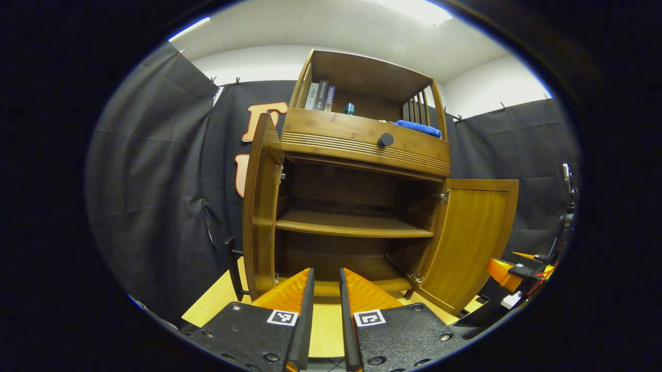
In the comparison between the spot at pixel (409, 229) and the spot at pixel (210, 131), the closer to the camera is the spot at pixel (409, 229).
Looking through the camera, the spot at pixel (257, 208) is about 19.6 cm away.
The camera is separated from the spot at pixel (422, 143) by 45.2 cm.
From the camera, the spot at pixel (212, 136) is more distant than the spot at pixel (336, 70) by 25.8 cm.
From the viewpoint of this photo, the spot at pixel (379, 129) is 44.1 cm away.
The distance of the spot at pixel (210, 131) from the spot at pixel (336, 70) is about 89.7 cm.
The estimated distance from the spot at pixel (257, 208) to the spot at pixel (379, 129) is 41.0 cm.
